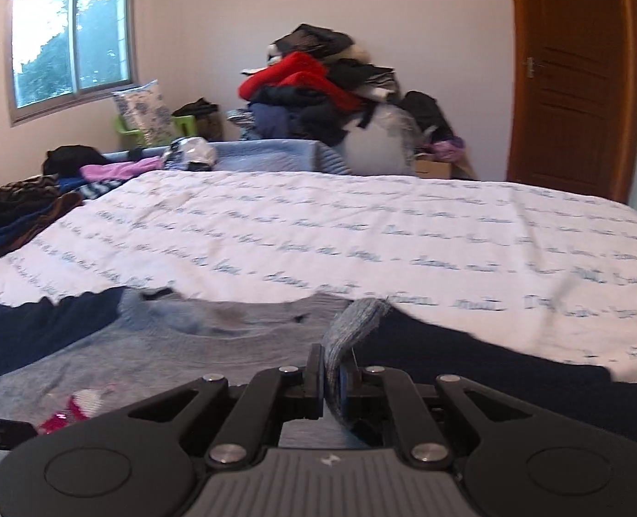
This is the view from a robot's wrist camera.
camera to the surface at (430, 329) distance pls
Tell me briefly.
Approximately 24.9 cm.
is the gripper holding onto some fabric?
yes, it's pinching some
I need the depth offset of the wooden door at (573, 75) relative to the surface at (335, 200), please. Tell me briefly.
It's 101.4 cm farther away.
what is distance of the surface at (250, 356) to the camera
Tell me briefly.
Estimated at 23.9 cm.
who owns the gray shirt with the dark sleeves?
can't tell from the photo
Estimate depth: the surface at (507, 82). Tell me briefly.
I'd estimate 179.2 cm.
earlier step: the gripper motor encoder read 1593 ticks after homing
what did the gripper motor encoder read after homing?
1593 ticks
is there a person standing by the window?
no, nobody's there
